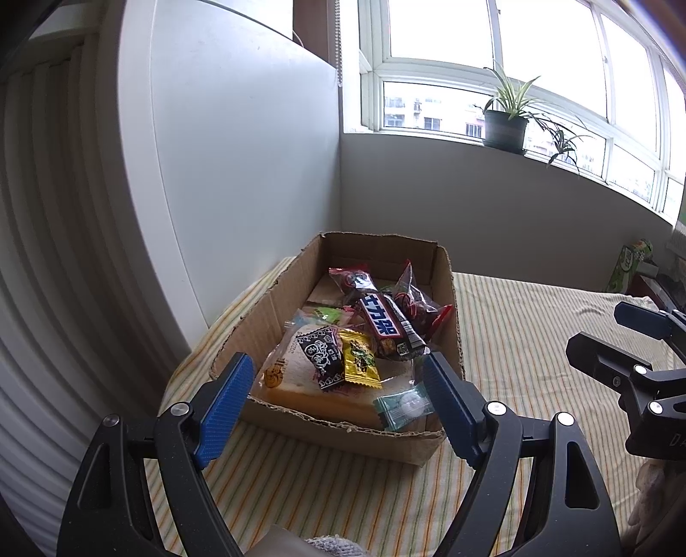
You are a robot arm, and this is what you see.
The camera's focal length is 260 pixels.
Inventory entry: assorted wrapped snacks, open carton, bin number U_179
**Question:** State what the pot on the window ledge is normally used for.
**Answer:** Holding a growing plant

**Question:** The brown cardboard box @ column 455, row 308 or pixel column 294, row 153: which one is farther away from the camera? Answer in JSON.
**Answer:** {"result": "pixel column 294, row 153"}

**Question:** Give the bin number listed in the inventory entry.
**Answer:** U_179

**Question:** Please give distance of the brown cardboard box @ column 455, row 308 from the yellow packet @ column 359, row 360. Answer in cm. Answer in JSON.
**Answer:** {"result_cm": 9.7}

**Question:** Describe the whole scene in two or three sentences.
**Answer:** An open cardboard box of wrapped snacks and packets sits on a striped cloth, with black gripper fingers reaching in from the bottom of the view. Another black gripper is visible at the right. Behind them are a plain wall and a row of bright windows with a potted plant on the ledge.

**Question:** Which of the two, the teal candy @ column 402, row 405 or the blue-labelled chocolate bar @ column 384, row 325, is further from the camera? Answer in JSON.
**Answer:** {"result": "blue-labelled chocolate bar"}

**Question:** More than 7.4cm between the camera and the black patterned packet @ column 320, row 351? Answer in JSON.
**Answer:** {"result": true}

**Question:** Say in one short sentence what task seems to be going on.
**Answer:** A robot gripper seems to be about to pick up or sort packaged items in an open box.

